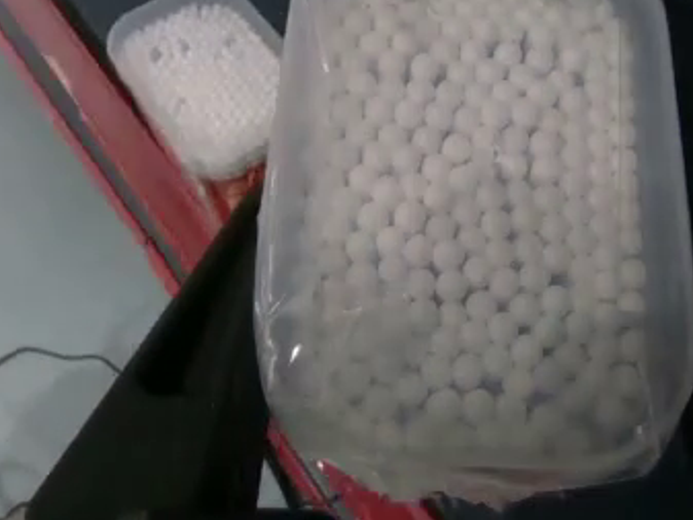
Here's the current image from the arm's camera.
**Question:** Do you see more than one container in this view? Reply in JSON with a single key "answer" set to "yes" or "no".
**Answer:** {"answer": "yes"}

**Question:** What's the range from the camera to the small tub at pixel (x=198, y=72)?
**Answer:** 28.1 cm

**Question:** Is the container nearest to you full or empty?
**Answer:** Full

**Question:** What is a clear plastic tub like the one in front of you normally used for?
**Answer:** Holding or storing things

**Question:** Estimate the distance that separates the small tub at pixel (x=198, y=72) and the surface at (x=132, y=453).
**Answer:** 22.7 cm

